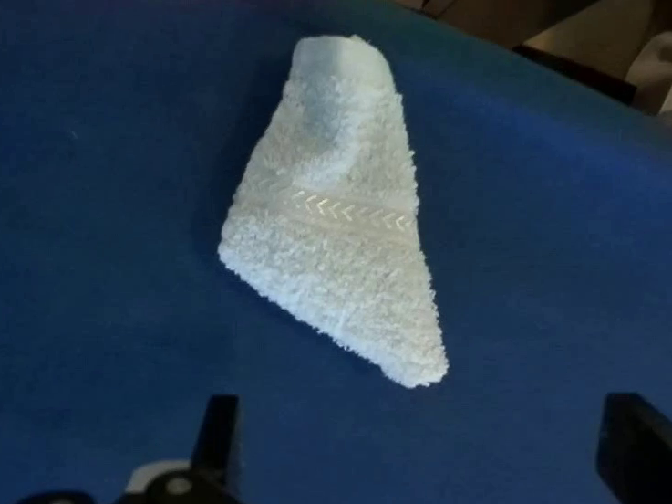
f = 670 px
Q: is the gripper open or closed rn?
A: Open, fingers wide apart
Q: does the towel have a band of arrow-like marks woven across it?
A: Yes, a band of small arrow-like marks runs across it.
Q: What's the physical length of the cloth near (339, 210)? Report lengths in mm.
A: 134 millimeters end to end.
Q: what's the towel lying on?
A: The towel is lying on a plain blue surface.
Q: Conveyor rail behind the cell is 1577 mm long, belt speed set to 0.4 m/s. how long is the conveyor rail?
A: The conveyor rail is 1577 mm long.
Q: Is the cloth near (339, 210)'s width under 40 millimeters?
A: No
